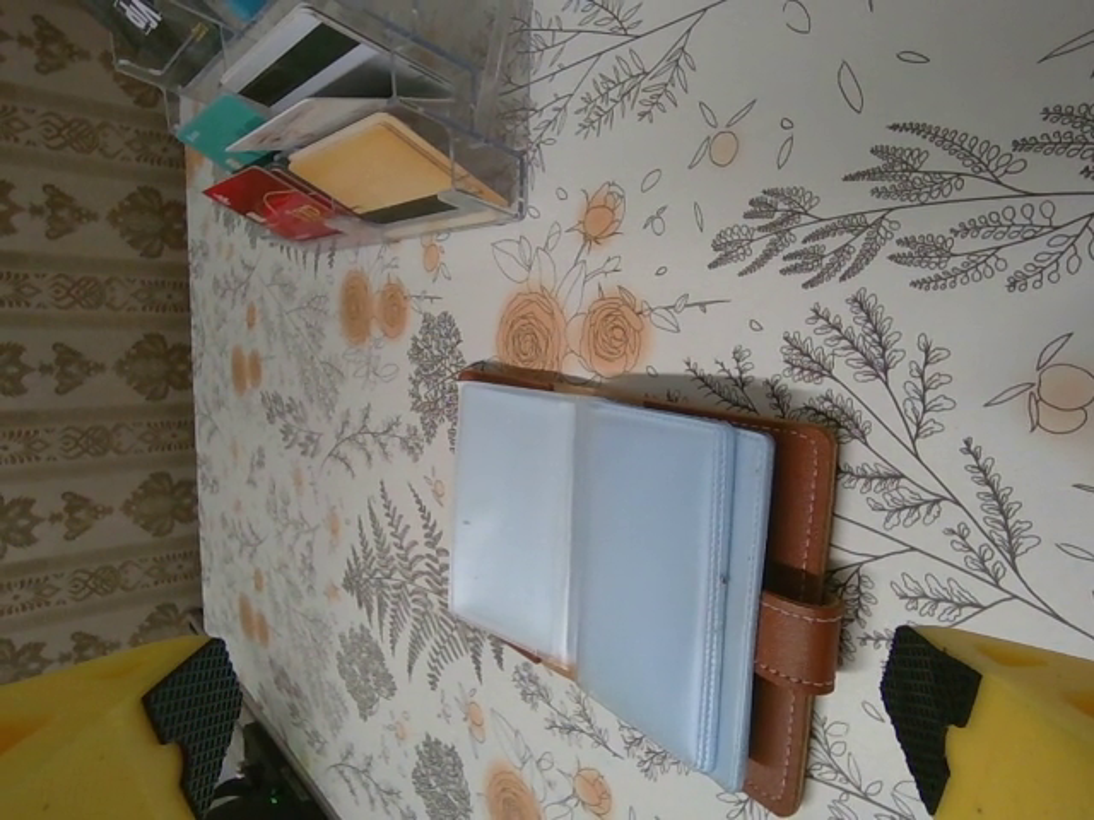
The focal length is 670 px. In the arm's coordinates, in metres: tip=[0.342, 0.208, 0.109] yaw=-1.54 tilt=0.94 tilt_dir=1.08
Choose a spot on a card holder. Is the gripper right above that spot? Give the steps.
Card holder: pixel (799, 622)
Spot straight below the gripper: (871, 548)
Gap right in the image ≈ -0.011 m
Gap up in the image ≈ -0.018 m
Image right, in the arm's axes = (cos(yaw), sin(yaw)) = (cos(-1.54), sin(-1.54)) = (0.031, -1.000)
Image up, in the arm's axes = (-sin(yaw), cos(yaw)) = (1.000, 0.031)
Move = gap right × image right + gap up × image up = -0.011 × (0.031, -1.000) + (-0.018) × (1.000, 0.031) = (-0.018, 0.010) m
Goal = tip + move = (0.342, 0.208) + (-0.018, 0.010) = (0.324, 0.218) m
Distance to move = √((-0.018)² + 0.010²) = 0.021 m
Lined up (within 0.02 m)? 0.021 ≥ 0.02, so no
